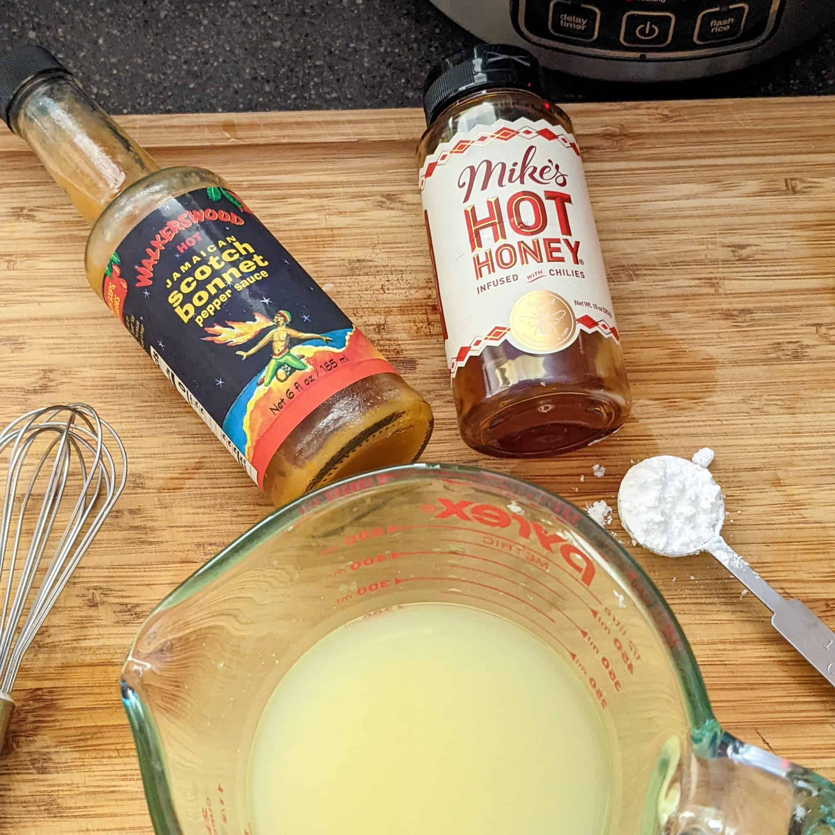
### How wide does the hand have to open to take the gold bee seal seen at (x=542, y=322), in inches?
0.9 in

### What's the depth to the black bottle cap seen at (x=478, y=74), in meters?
That's 0.447 m.

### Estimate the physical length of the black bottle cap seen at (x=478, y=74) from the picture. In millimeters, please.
Around 40 mm long.

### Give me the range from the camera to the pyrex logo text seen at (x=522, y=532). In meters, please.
0.387 m from the camera.

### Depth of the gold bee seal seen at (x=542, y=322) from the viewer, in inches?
It's roughly 16.9 in from the lens.

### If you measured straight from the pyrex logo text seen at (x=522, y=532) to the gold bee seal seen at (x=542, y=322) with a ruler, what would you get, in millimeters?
They're about 78 mm apart.

